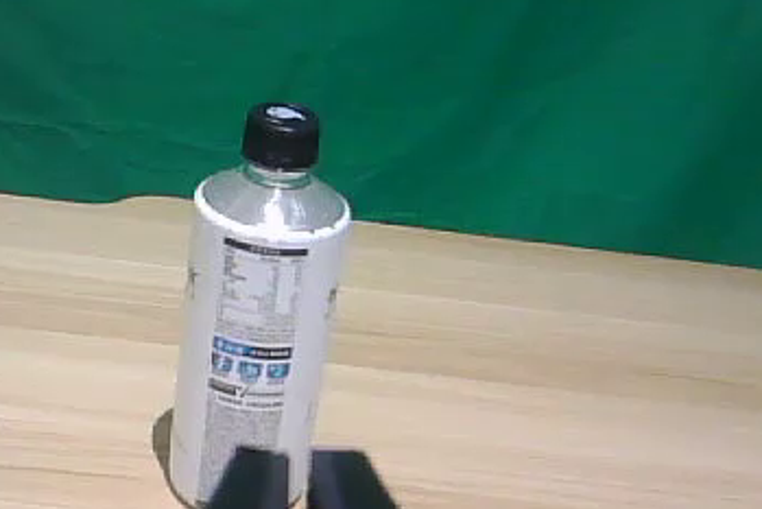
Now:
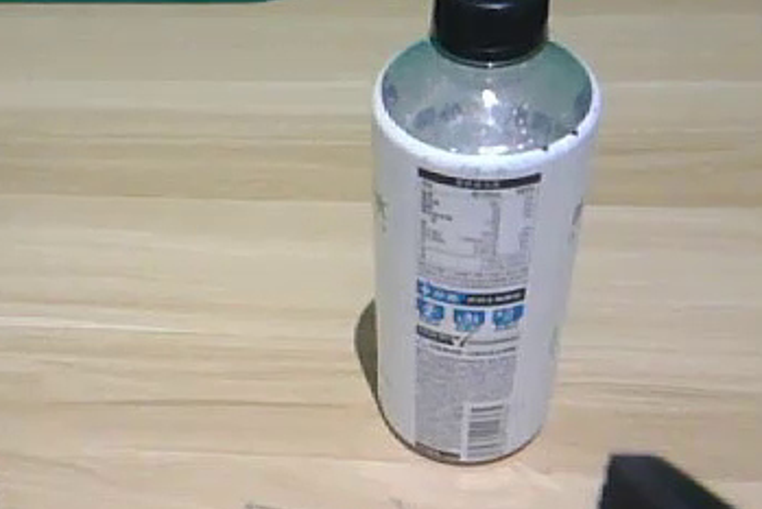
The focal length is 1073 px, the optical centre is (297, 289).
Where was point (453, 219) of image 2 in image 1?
[245, 280]
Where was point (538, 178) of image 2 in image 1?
[306, 252]
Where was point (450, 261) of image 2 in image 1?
[241, 316]
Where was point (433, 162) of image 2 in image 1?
[235, 232]
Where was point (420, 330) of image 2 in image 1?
[212, 383]
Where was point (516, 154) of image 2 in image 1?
[292, 231]
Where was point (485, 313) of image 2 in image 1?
[262, 366]
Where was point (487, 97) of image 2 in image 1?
[276, 194]
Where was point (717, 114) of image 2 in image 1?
[440, 317]
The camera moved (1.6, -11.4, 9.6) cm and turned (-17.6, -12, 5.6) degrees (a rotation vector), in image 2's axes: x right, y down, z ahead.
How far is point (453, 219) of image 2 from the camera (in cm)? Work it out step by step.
Match in image 1: (245, 280)
Lens distortion: small
Without the rotation = (245, 280) rotated by (17.6, 12, -5.6) degrees = (458, -70)
Parallax in y = -70 - 219 = -289 px
Pixels from centre = -70 - 289 = -359 px
Depth = (focal length * move down - pixels from centre * move ahead) / parallax = (1073 * (-11.4) - (-359) * 9.6) / (-289) = (-12232.2 - (-3446.4)) / (-289) = -8785.8 / (-289) = 30.4 cm
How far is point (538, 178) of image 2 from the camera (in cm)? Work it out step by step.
Match in image 1: (306, 252)
Lens distortion: small
Without the rotation = (306, 252) rotated by (17.6, 12, -5.6) degrees = (522, -111)
Parallax in y = -111 - 178 = -289 px
Pixels from centre = -111 - 289 = -400 px
Depth = (focal length * move down - pixels from centre * move ahead) / parallax = (1073 * (-11.4) - (-400) * 9.6) / (-289) = (-12232.2 - (-3840)) / (-289) = -8392.2 / (-289) = 29.0 cm
